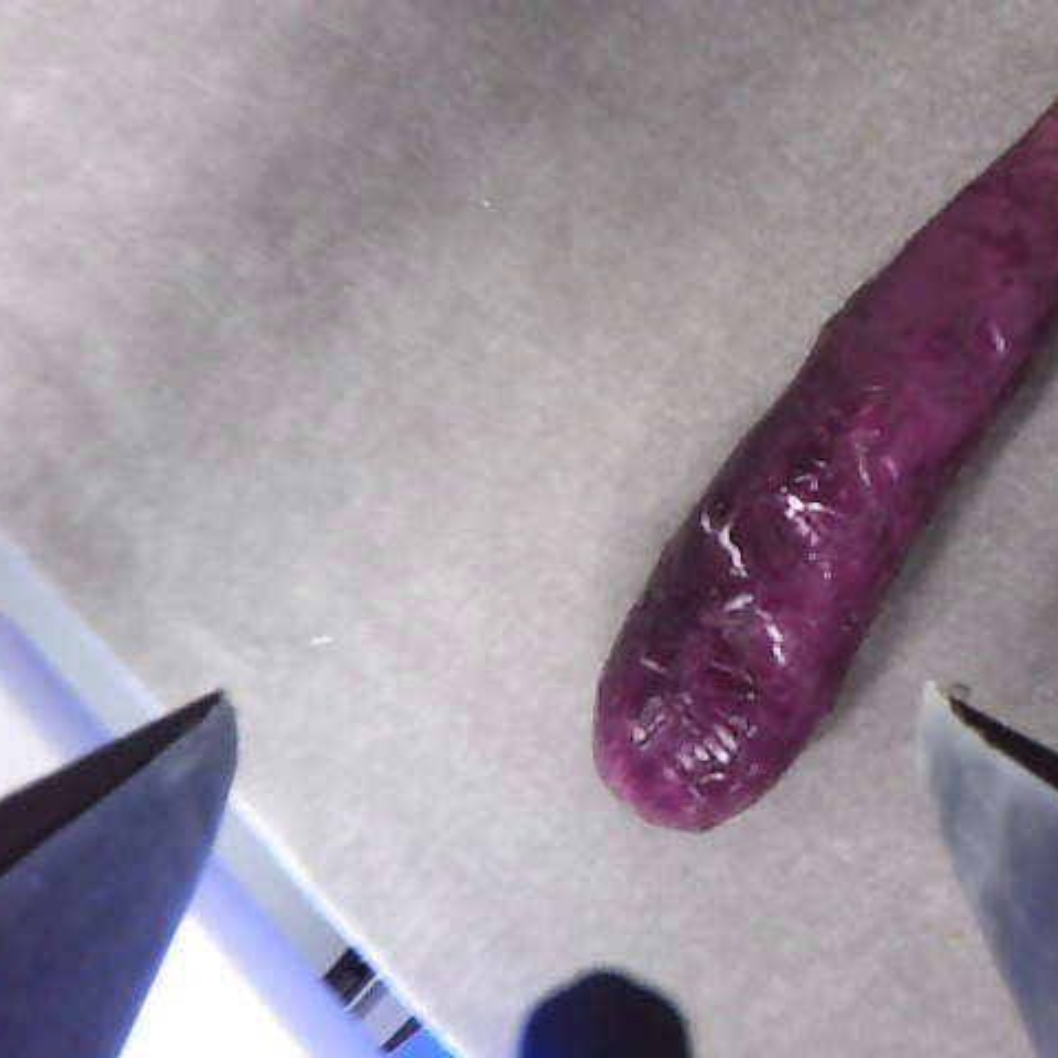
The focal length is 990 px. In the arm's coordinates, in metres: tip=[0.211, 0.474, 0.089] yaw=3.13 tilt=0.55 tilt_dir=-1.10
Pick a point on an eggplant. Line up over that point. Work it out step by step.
Eggplant: at (752, 616)
Spot straight below the gripper: (645, 703)
Offset right in the picture ≈ 0.018 m
Offset up in the picture ≈ 0.015 m
Picture right, in the arm's axes = (cos(yaw), sin(yaw)) = (cos(3.13), sin(3.13)) = (-1.000, 0.012)
Picture up, in the arm's axes = (-sin(yaw), cos(yaw)) = (-0.012, -1.000)
Move = offset right × picture right + offset up × picture up = 0.018 × (-1.000, 0.012) + 0.015 × (-0.012, -1.000) = (-0.018, -0.015) m
Goal = tip + move = (0.211, 0.474) + (-0.018, -0.015) = (0.193, 0.459) m
Distance to move = √((-0.018)² + (-0.015)²) = 0.023 m
Lined up to begin with (within 0.02 m)? 0.023 ≥ 0.02, so no
